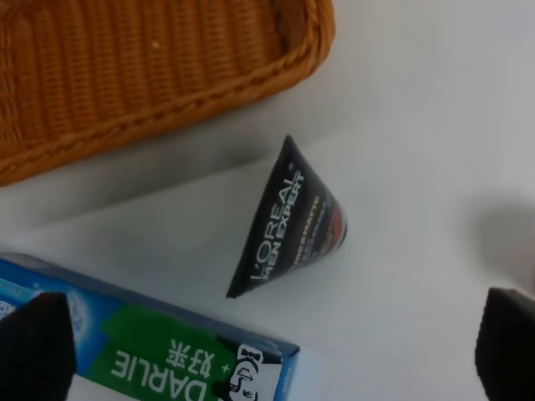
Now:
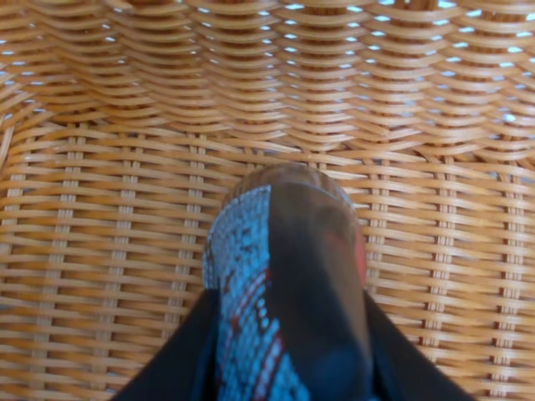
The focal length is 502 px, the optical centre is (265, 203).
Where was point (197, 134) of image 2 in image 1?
out of view
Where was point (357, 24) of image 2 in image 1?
out of view
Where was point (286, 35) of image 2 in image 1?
out of view
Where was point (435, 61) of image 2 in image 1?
out of view
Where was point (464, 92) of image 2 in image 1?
out of view
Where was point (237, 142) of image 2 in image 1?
out of view
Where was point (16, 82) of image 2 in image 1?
out of view
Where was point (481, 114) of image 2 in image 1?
out of view
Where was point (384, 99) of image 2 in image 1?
out of view
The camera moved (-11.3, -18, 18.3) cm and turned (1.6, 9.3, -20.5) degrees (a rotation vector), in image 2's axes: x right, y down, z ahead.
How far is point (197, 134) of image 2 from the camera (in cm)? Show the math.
Match in image 1: out of view, so can't triangulate
Estimated depth ≈ 19.8 cm
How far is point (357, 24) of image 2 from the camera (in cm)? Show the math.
Match in image 1: out of view, so can't triangulate
Estimated depth ≈ 13.9 cm
